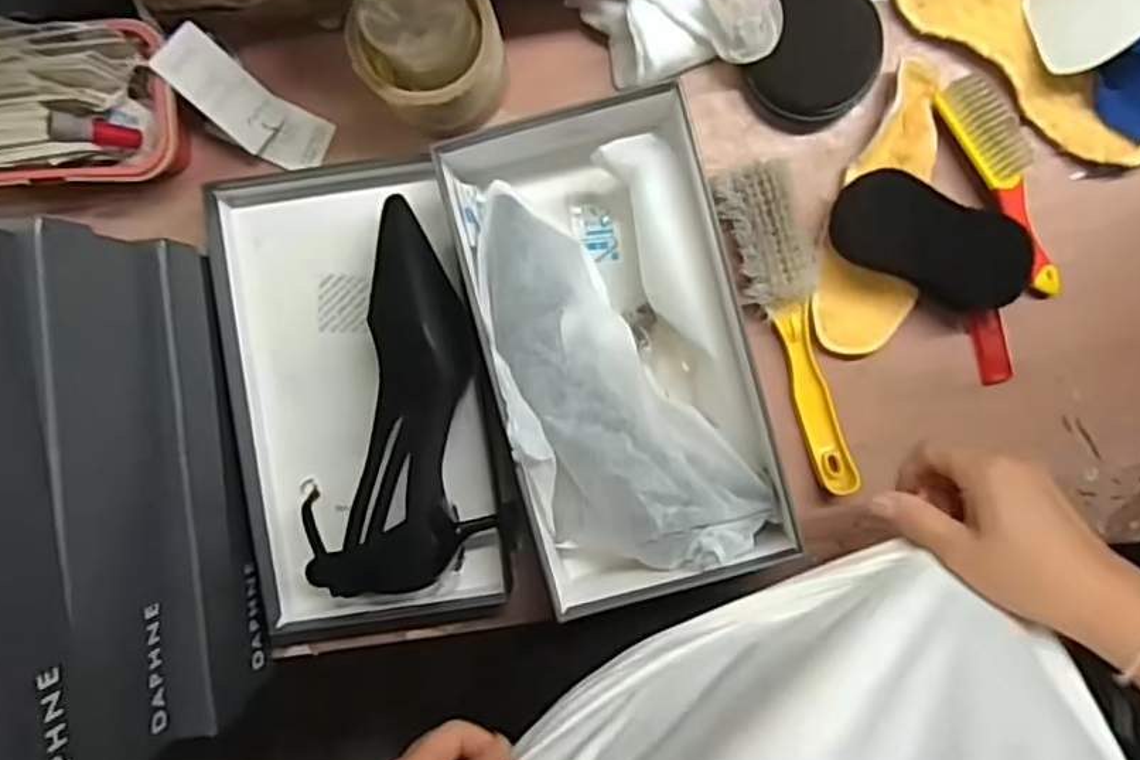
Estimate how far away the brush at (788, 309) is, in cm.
55.9
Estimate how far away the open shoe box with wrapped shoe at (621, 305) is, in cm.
53.3
